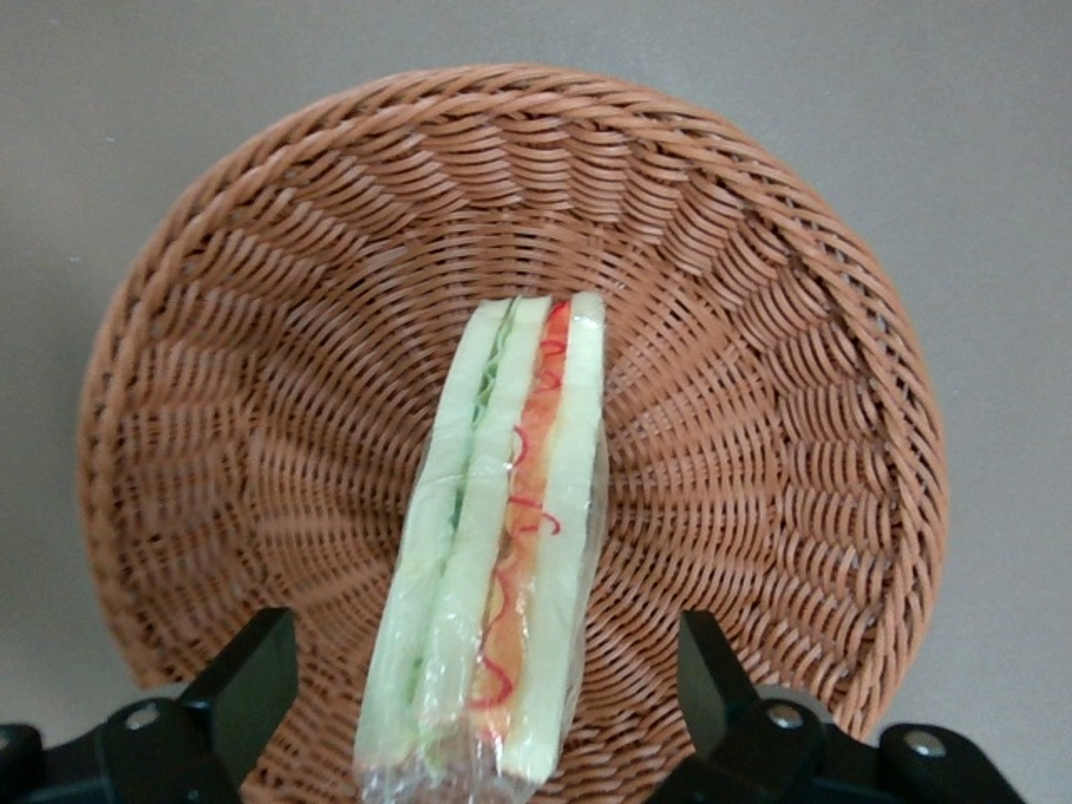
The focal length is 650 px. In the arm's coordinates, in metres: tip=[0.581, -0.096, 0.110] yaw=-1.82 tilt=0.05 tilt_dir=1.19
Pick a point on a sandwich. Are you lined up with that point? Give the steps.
Sandwich: at (503, 553)
Where the gripper would land: (492, 618)
Gap right in the picture ≈ 0.002 m
Gap up in the picture ≈ 0.014 m
Picture right, in the arm's axes = (cos(yaw), sin(yaw)) = (cos(-1.82), sin(-1.82)) = (-0.247, -0.969)
Picture up, in the arm's axes = (-sin(yaw), cos(yaw)) = (0.969, -0.247)
Move = gap right · picture right + gap up · picture up = 0.002 · (-0.247, -0.969) + 0.014 · (0.969, -0.247) = (0.013, -0.005) m
New position = tip + move = (0.581, -0.096) + (0.013, -0.005) = (0.594, -0.101) m
Distance to move = √(0.013² + (-0.005)²) = 0.014 m
Lined up (within 0.02 m)? 0.014 < 0.02, so yes
